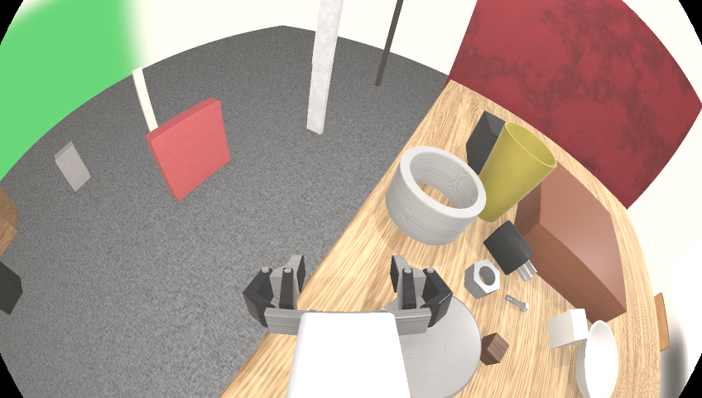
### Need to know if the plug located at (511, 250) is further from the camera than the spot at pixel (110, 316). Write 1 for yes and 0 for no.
0

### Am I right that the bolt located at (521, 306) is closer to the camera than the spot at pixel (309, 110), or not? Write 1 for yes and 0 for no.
1

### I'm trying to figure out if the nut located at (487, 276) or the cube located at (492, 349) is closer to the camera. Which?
The cube.

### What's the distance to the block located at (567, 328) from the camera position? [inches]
Around 5.8 in.

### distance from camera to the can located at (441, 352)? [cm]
Around 12.6 cm.

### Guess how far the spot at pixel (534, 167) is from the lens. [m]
Around 0.179 m.

